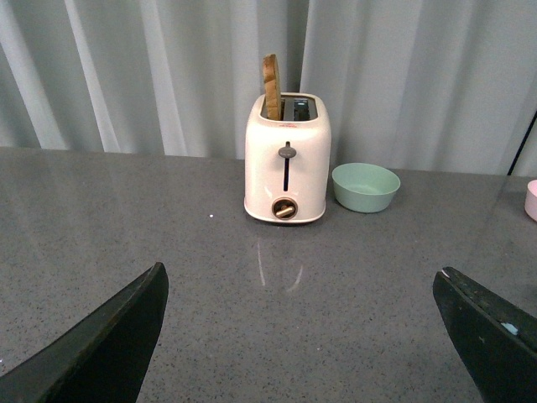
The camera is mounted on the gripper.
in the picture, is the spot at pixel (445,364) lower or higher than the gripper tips In the picture, the spot at pixel (445,364) appears lower than the gripper tips.
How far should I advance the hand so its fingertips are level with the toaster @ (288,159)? Roughly 35.9 centimeters ahead of the tips.
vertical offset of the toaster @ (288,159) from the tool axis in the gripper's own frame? It's 10.7 centimeters down in the gripper's frame.
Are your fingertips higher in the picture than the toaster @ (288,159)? No.
